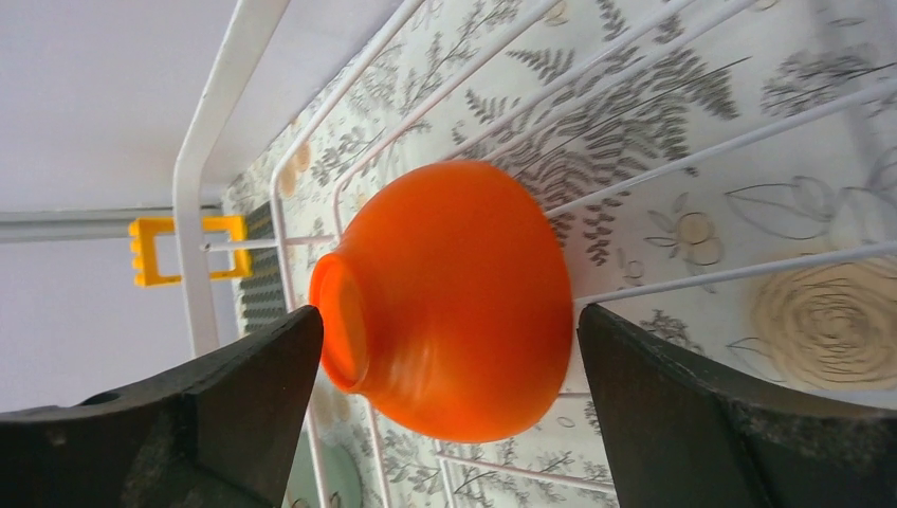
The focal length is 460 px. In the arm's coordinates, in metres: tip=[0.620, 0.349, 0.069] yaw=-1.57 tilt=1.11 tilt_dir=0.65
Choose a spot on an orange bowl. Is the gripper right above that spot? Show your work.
Orange bowl: at (440, 296)
Spot straight below the gripper: (450, 315)
Error right in the image ≈ 0.007 m (as if seen from straight overhead; perspective puts the point's pixel left of the landing spot)
Error up in the image ≈ 0.007 m
Image right, in the arm's axes = (cos(yaw), sin(yaw)) = (cos(-1.57), sin(-1.57)) = (0.001, -1.000)
Image up, in the arm's axes = (-sin(yaw), cos(yaw)) = (1.000, 0.001)
Move = error right · image right + error up · image up = 0.007 · (0.001, -1.000) + 0.007 · (1.000, 0.001) = (0.007, -0.007) m
Goal = tip + move = (0.620, 0.349) + (0.007, -0.007) = (0.627, 0.342) m
Length of the move = √(0.007² + (-0.007)²) = 0.010 m
Lined up (within 0.02 m)? 0.010 < 0.02, so yes
